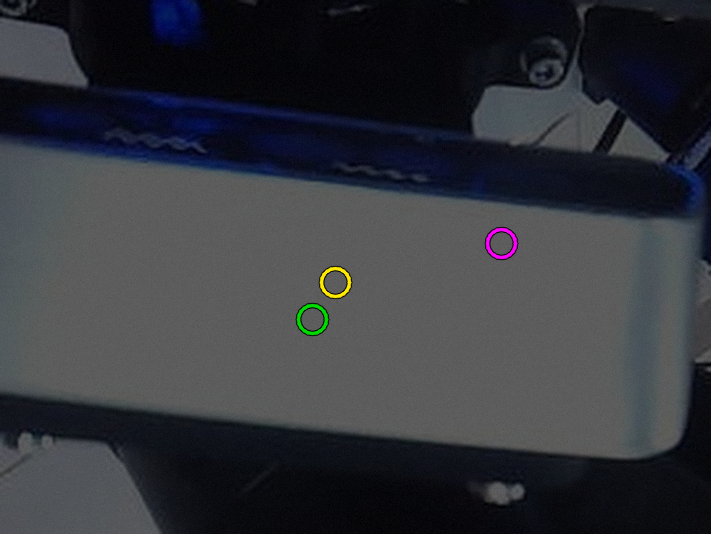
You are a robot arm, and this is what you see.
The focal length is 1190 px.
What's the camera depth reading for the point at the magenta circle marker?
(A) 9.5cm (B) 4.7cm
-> A
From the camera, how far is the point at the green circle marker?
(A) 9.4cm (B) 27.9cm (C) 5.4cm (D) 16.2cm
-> A
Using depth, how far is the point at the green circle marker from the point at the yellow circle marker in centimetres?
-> 0.3cm
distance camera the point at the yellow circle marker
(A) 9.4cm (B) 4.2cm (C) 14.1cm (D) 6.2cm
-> A
